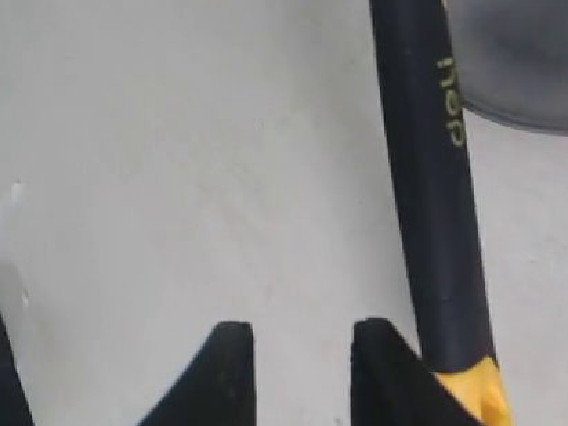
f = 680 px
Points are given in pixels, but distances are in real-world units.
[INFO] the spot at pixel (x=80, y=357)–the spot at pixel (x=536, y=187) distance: 303mm.
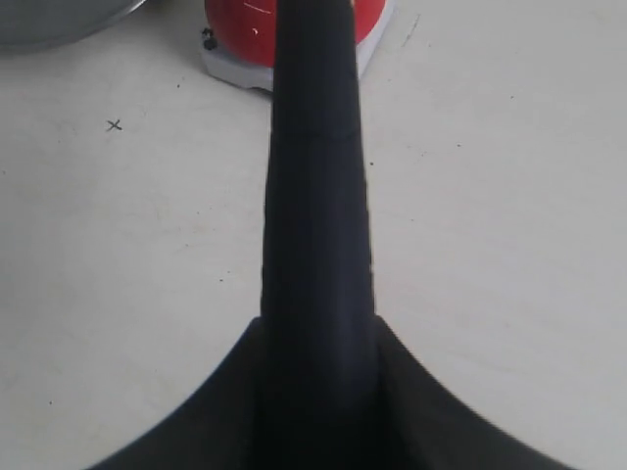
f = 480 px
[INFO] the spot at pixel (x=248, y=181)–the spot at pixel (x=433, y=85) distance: 116mm.
